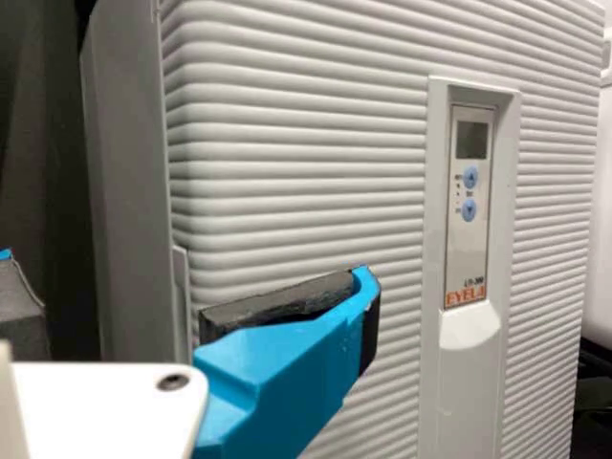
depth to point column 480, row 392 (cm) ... 26.1
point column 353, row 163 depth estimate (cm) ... 19.1
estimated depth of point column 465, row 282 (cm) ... 24.7
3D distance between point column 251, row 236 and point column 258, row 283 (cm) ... 1.9
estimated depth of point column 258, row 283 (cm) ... 17.1
